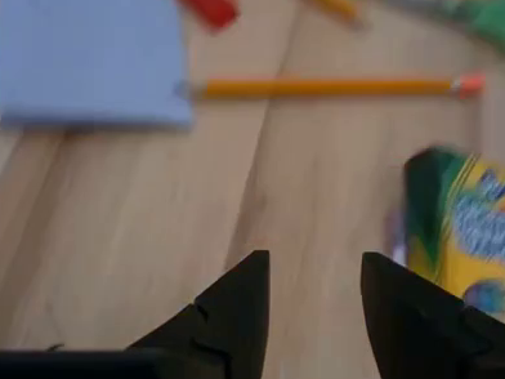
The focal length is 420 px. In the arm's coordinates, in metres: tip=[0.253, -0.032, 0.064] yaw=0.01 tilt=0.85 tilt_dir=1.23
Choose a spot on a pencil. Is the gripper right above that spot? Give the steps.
Pencil: pixel (464, 87)
Where the gripper would land: (240, 321)
Offset right in the picture: about 0.144 m
Offset up in the picture: about 0.157 m
Picture right, in the arm's axes = (cos(yaw), sin(yaw)) = (cos(0.01), sin(0.01)) = (1.000, 0.010)
Picture up, in the arm's axes = (-sin(yaw), cos(yaw)) = (-0.010, 1.000)
Move = offset right * picture right + offset up * picture up = 0.144 * (1.000, 0.010) + 0.157 * (-0.010, 1.000) = (0.142, 0.158) m
Target = tip + move = (0.253, -0.032) + (0.142, 0.158) = (0.395, 0.126) m
Distance to move = sqrt(0.142^2 + 0.158^2) = 0.212 m
Lined up (within 0.02 m)? 0.212 >= 0.02, so no
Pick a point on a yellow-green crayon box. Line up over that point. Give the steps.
Yellow-green crayon box: pixel (478, 241)
Where the gripper would land: (240, 321)
Offset right in the picture: about 0.105 m
Offset up in the picture: about 0.037 m
Picture right, in the arm's axes = (cos(yaw), sin(yaw)) = (cos(0.01), sin(0.01)) = (1.000, 0.010)
Picture up, in the arm's axes = (-sin(yaw), cos(yaw)) = (-0.010, 1.000)
Move = offset right * picture right + offset up * picture up = 0.105 * (1.000, 0.010) + 0.037 * (-0.010, 1.000) = (0.105, 0.038) m
Target = tip + move = (0.253, -0.032) + (0.105, 0.038) = (0.358, 0.006) m
Distance to move = sqrt(0.105^2 + 0.038^2) = 0.112 m
Lined up before moving (within 0.02 m)? 0.112 >= 0.02, so no
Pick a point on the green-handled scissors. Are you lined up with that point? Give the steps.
Green-handled scissors: pixel (504, 17)
Where the gripper would land: (240, 321)
Offset right in the picture: about 0.195 m
Offset up in the picture: about 0.235 m
Picture right, in the arm's axes = (cos(yaw), sin(yaw)) = (cos(0.01), sin(0.01)) = (1.000, 0.010)
Picture up, in the arm's axes = (-sin(yaw), cos(yaw)) = (-0.010, 1.000)
Move = offset right * picture right + offset up * picture up = 0.195 * (1.000, 0.010) + 0.235 * (-0.010, 1.000) = (0.193, 0.237) m
Target = tip + move = (0.253, -0.032) + (0.193, 0.237) = (0.446, 0.205) m
Distance to move = sqrt(0.193^2 + 0.237^2) = 0.306 m
Lined up (within 0.02 m)? 0.306 >= 0.02, so no
